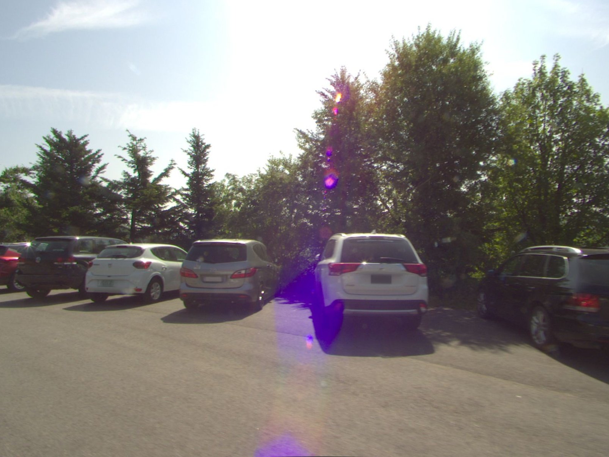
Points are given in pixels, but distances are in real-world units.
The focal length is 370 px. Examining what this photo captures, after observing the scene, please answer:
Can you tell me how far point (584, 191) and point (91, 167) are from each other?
23842mm

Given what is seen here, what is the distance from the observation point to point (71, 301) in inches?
392

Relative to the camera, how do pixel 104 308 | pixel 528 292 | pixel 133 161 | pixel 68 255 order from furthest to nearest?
pixel 133 161 > pixel 68 255 > pixel 104 308 > pixel 528 292

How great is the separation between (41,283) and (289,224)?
905 cm

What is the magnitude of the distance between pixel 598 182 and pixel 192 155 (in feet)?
71.0

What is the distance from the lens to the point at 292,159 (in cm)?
1473

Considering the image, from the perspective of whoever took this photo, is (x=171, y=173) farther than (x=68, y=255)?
Yes

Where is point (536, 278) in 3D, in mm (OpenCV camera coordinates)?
(3558, 732, 5595)

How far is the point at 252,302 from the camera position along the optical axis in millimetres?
8379

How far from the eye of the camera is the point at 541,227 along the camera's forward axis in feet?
44.0

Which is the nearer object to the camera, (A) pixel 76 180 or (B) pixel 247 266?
(B) pixel 247 266

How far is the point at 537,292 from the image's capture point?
5.54m

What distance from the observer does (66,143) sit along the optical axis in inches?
846

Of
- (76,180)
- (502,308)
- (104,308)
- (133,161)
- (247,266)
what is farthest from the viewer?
(133,161)

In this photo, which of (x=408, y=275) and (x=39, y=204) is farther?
(x=39, y=204)

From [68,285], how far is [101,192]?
536 inches

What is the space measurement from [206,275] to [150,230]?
54.6 feet

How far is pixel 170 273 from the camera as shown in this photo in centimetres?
1034

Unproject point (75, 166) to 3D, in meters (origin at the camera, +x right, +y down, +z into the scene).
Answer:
(-12.87, -3.37, 21.54)

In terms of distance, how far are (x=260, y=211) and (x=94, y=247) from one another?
618 centimetres

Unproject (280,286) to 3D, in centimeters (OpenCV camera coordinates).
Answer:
(-73, 171, 1152)

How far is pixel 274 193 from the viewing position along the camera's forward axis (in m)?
14.7

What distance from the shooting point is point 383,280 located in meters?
5.86
